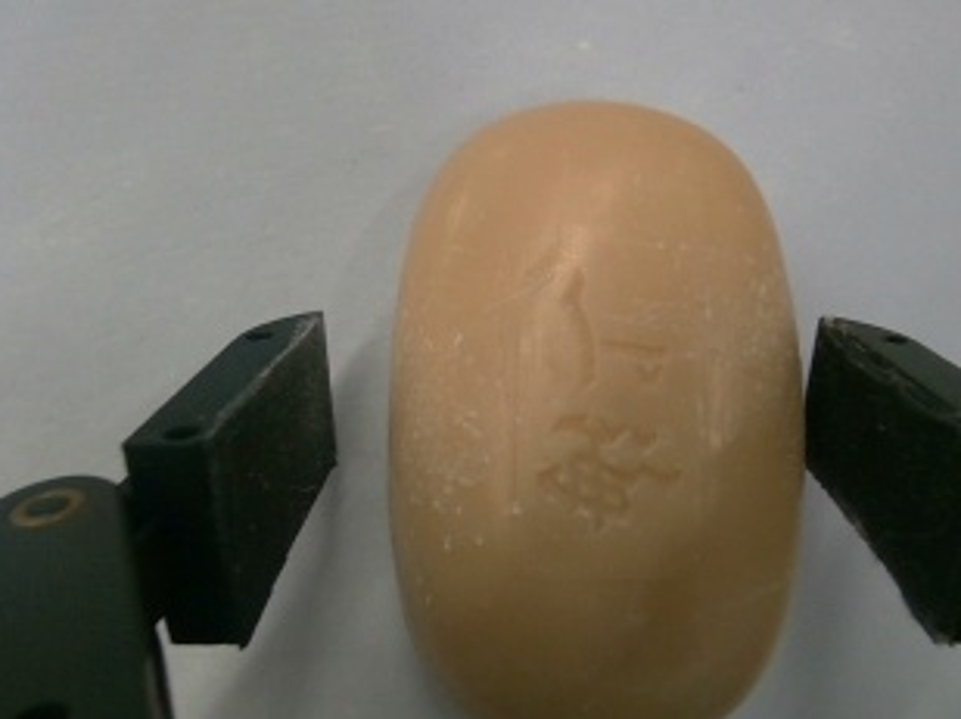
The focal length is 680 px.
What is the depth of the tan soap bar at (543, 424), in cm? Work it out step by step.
Real size ~ 5.1 cm
Edge pixels: (390, 424), (800, 424)
Apparent size = 800 - 390 = 410 px
Depth = focal length * real size / apparent size = 680 * 5.1 / 410 = 8.5 cm
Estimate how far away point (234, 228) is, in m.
0.12
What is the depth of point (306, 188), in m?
0.12
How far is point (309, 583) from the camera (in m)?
0.11
